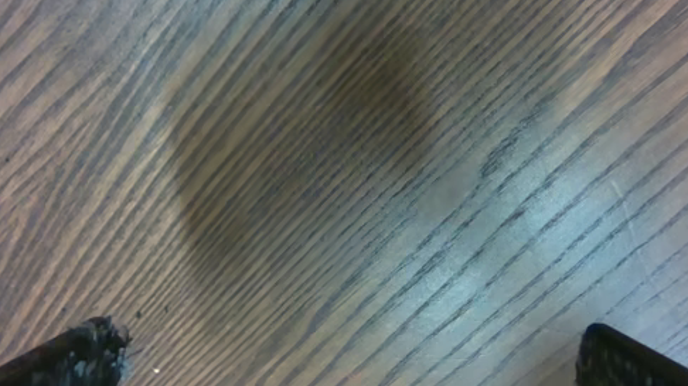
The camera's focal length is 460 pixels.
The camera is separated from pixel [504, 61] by 0.129 metres.
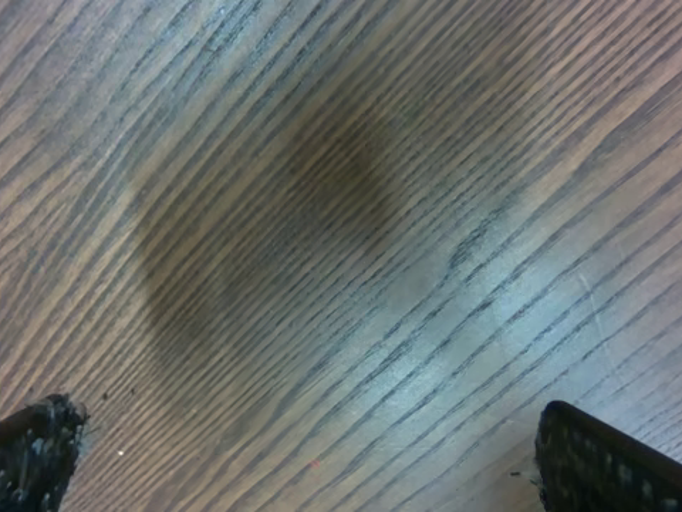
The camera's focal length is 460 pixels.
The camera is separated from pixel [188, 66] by 0.123 metres.
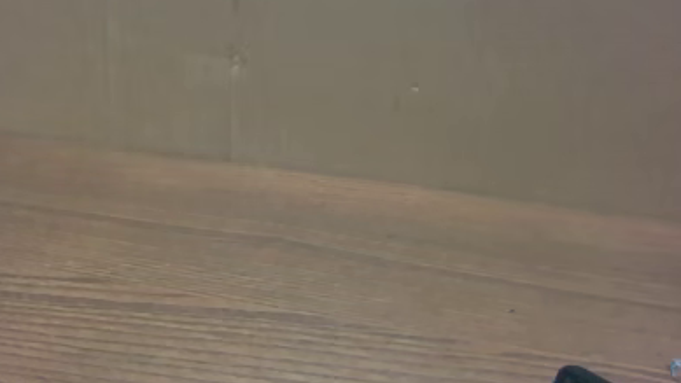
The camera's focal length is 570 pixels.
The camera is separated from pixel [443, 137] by 0.623 metres.
